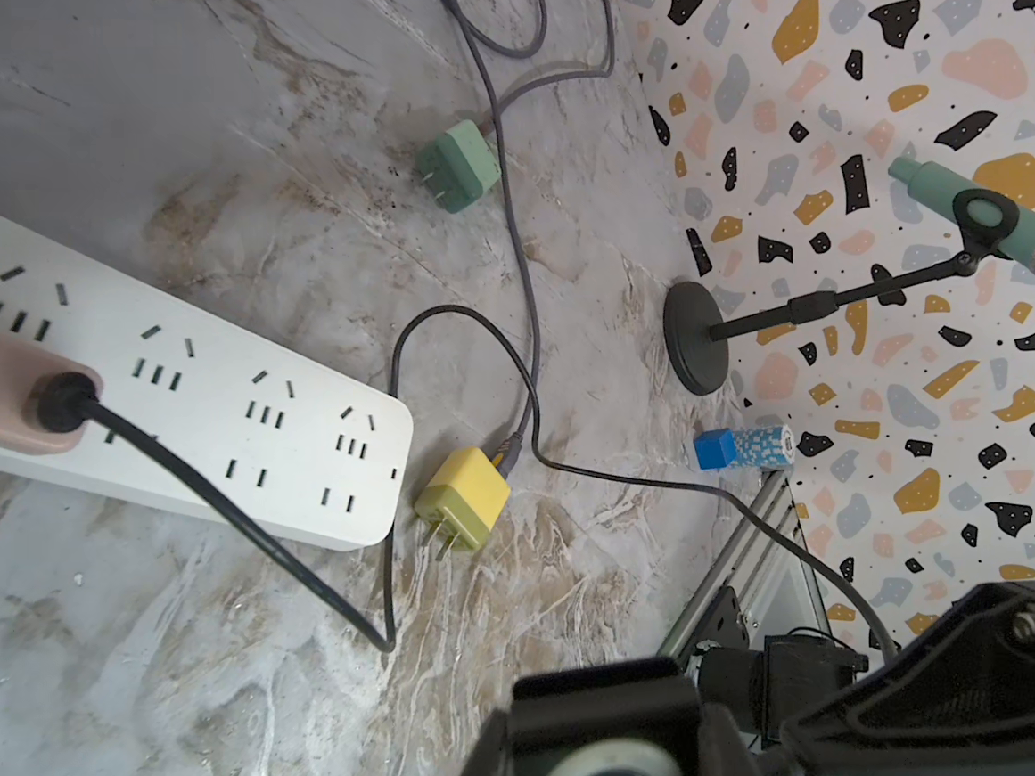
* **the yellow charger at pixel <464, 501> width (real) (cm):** 4.5
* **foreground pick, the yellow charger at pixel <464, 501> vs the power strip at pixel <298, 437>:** power strip
